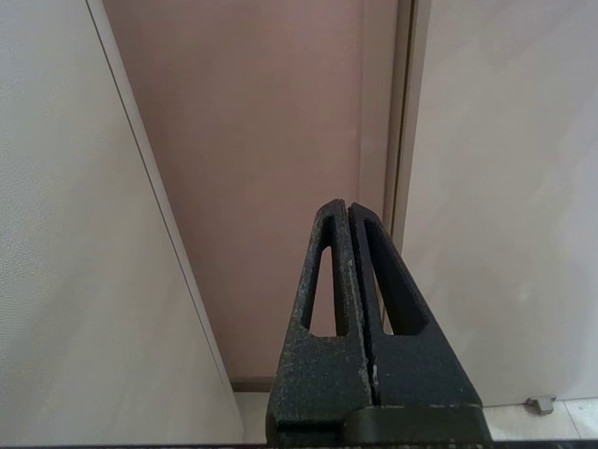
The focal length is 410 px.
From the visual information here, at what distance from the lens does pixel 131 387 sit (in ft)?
1.141

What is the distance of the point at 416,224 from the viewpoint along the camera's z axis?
52.2 cm

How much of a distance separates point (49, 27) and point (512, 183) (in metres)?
0.479

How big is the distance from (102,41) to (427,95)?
30.9 cm

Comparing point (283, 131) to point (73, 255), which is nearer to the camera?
point (73, 255)

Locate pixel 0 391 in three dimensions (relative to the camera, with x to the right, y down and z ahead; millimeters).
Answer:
(-160, 89, 218)

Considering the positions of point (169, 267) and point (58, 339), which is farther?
point (169, 267)

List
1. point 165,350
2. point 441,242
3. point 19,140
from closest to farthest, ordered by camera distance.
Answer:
point 19,140, point 165,350, point 441,242

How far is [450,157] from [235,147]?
274 mm

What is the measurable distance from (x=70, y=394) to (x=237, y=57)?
0.378 metres

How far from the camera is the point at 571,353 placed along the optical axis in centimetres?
69.1

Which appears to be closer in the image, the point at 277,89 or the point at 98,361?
the point at 98,361

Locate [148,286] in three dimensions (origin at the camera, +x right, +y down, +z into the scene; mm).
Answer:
(-142, 59, 388)

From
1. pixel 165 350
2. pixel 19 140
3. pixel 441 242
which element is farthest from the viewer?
pixel 441 242

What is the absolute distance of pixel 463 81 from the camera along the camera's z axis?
41.2cm

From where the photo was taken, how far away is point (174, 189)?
58.6 cm

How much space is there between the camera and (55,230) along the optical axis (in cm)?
26.6

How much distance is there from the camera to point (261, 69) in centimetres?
48.2

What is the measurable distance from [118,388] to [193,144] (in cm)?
32.1

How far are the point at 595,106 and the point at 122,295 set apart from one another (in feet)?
1.669

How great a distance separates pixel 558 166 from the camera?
46.6cm

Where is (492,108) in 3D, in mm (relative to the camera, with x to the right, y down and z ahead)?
(209, -124, 426)

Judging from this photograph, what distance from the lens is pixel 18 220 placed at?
237 millimetres
